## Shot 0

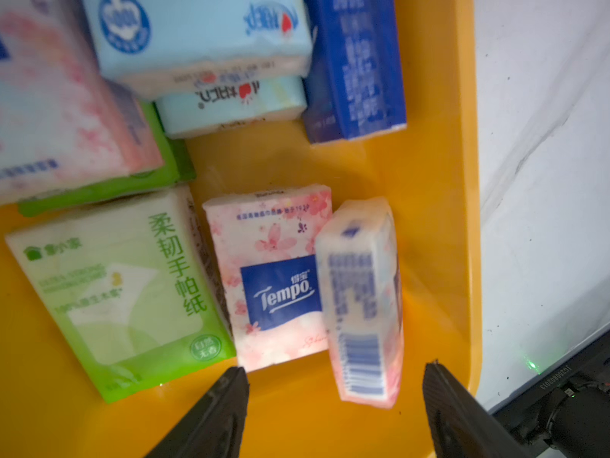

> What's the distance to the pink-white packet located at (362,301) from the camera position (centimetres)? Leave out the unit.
9.1
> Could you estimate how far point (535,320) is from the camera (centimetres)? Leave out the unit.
19.4
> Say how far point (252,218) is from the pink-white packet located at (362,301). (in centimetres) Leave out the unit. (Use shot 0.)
4.8
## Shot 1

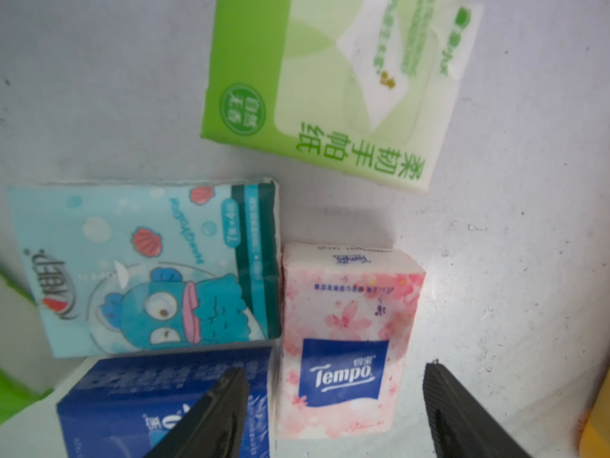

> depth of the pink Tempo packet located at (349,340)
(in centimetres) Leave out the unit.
9.3
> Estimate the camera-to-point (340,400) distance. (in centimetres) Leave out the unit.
10.1
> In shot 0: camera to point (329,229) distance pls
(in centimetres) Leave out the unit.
9.5
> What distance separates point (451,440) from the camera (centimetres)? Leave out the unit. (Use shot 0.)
7.2
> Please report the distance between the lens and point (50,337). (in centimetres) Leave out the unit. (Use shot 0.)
10.1
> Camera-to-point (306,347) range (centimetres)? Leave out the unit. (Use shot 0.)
11.1
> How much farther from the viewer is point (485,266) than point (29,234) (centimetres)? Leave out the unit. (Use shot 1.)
4.2
